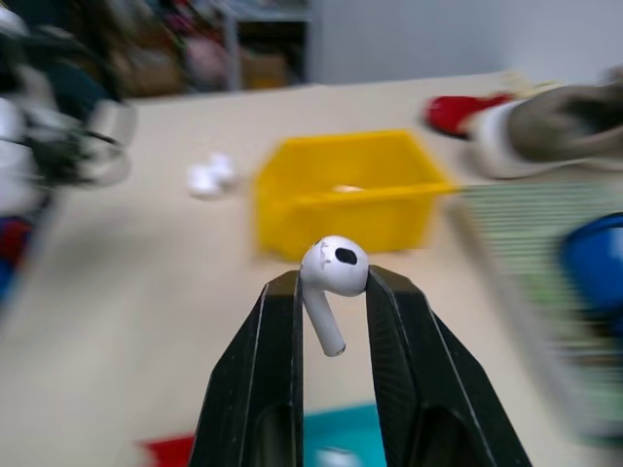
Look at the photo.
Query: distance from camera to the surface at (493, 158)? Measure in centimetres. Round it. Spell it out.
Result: forty-eight centimetres
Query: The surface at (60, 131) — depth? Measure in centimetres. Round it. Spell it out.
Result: twenty-four centimetres
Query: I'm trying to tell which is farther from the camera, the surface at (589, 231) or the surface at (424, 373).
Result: the surface at (589, 231)
